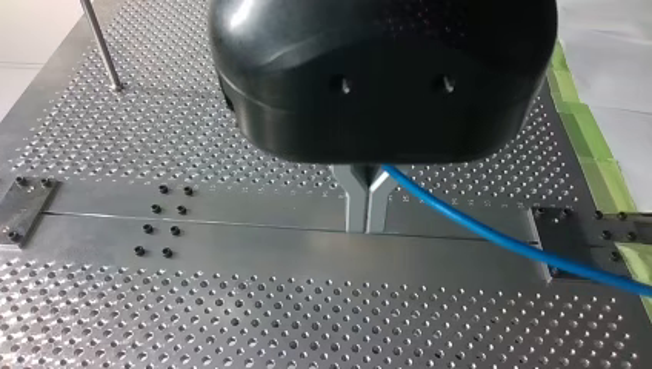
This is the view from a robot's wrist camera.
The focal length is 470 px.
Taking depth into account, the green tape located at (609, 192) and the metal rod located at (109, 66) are 69.4 centimetres apart.
